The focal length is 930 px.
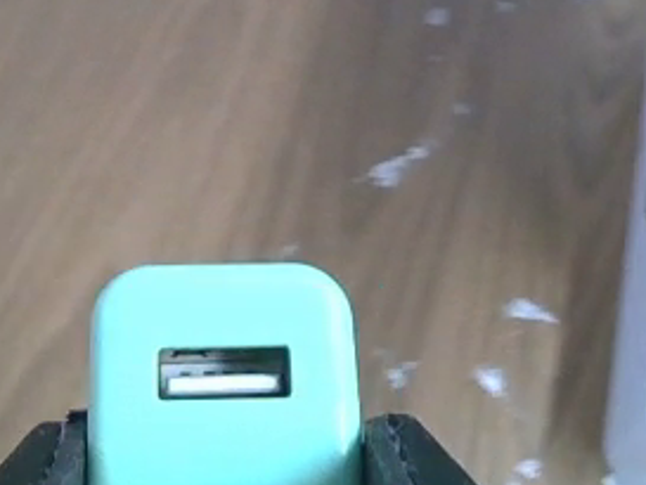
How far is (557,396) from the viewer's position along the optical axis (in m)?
0.269

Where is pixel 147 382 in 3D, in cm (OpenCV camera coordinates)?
(-1.6, 1.3, 8.7)

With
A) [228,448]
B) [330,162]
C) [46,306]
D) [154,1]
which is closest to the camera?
[228,448]

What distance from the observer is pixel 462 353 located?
271 mm

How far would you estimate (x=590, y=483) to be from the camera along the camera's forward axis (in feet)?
0.850

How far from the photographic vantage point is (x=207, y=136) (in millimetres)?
293

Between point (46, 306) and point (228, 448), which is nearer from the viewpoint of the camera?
point (228, 448)

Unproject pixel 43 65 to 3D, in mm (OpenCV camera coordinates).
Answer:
(-93, -59, 298)

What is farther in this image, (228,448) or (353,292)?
(353,292)

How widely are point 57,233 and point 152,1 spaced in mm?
94

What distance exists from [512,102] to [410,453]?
0.238 metres

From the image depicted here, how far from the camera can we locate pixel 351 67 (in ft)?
1.022

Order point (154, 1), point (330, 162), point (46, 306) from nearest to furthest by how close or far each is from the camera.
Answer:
point (46, 306), point (330, 162), point (154, 1)

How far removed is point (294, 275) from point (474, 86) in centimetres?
23.5

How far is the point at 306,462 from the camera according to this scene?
0.285 feet

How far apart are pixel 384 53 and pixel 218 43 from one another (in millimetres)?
56

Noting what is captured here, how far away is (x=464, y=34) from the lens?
323mm

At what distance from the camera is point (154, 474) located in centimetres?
8.5

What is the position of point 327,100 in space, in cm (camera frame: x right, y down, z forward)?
(0.1, -4.7, 30.4)

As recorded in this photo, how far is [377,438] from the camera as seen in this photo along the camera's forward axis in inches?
3.58

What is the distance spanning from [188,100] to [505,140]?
10.3 centimetres

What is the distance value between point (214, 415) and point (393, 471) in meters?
0.017
